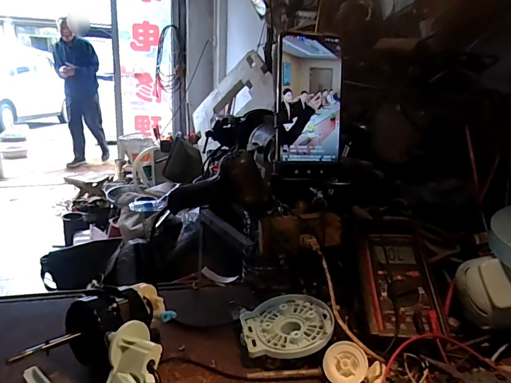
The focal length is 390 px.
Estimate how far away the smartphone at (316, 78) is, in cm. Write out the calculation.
Edge pixels: (310, 33), (306, 176)
Real size parallel to the image plane ≈ 16.2 cm
Size in the image = √((310 − 306)² + (176 − 33)²) = 143 px
Distance = focal length × real size / size in the image = 390 × 16.2 / 143 = 44.2 cm
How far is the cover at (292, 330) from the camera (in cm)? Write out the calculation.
Edge pixels: (241, 325), (334, 325)
Real size parallel to the image plane ≈ 13.1 cm
Size in the image = 334 − 241 = 93 px
Distance = focal length × real size / size in the image = 390 × 13.1 / 93 = 54.9 cm
